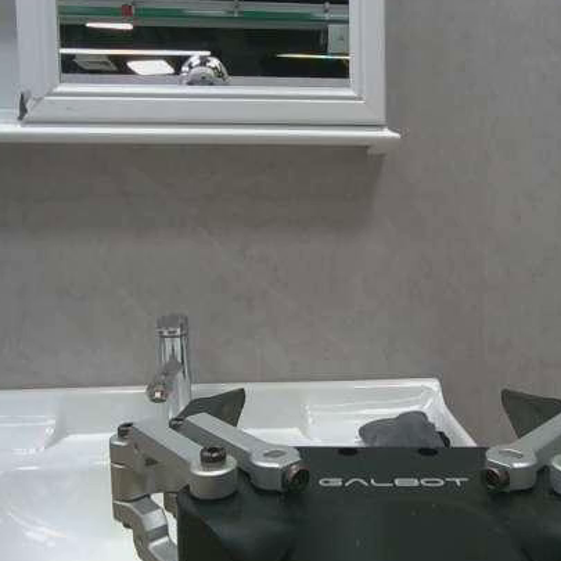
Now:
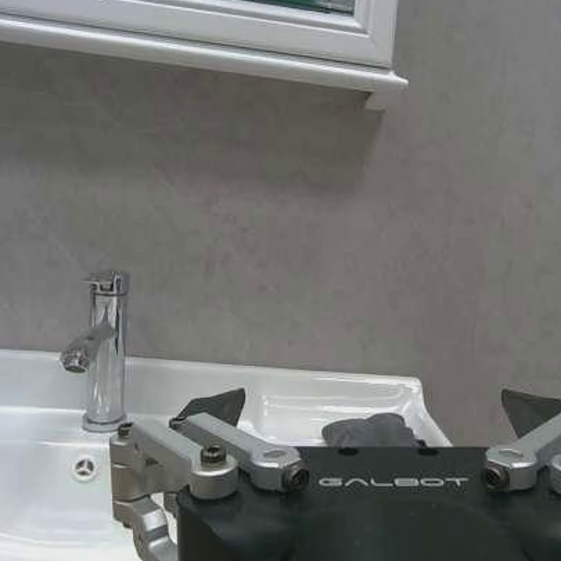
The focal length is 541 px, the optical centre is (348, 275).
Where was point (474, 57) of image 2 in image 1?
[457, 99]
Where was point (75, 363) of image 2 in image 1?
[158, 395]
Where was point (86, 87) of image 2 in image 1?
[135, 165]
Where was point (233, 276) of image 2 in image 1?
[271, 307]
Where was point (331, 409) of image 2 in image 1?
[365, 412]
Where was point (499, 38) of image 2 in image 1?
[477, 79]
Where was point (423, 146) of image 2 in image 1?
[420, 180]
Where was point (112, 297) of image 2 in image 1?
[177, 337]
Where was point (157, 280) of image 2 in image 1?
[208, 318]
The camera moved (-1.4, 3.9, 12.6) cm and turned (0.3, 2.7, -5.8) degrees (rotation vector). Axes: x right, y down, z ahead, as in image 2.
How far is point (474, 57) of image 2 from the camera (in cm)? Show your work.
Match in image 1: (457, 99)
Lens distortion: small
Without the rotation = (457, 99) rotated by (-0.3, -2.7, 5.8) degrees = (447, 114)
Shift in y = 114 - 57 = 57 px
Pixels from centre = 114 - 275 = -161 px
Depth = (focal length * move down - pixels from centre * move ahead) / shift = (541 * 3.9 - (-161) * 12.6) / 57 = (2109.9 - (-2028.6)) / 57 = 4138.5 / 57 = 72.6 cm
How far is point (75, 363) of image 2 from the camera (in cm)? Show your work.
Match in image 1: (158, 395)
Lens distortion: small
Without the rotation = (158, 395) rotated by (-0.3, -2.7, 5.8) degrees = (117, 379)
Shift in x = 117 - 75 = 42 px
Pixels from centre = 117 - 348 = -231 px
Depth = (focal length * move right - pixels from centre * move ahead) / shift = (541 * (-1.4) - (-231) * 12.6) / 42 = (-757.4 - (-2910.6)) / 42 = 2153.2 / 42 = 51.3 cm
